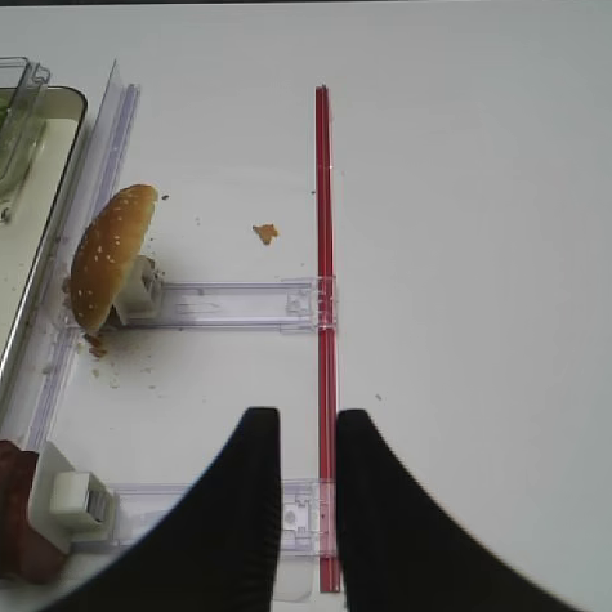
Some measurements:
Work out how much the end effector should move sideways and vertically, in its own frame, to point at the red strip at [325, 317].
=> right by 0.012 m / down by 0.094 m
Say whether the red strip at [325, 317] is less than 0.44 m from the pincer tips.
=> yep
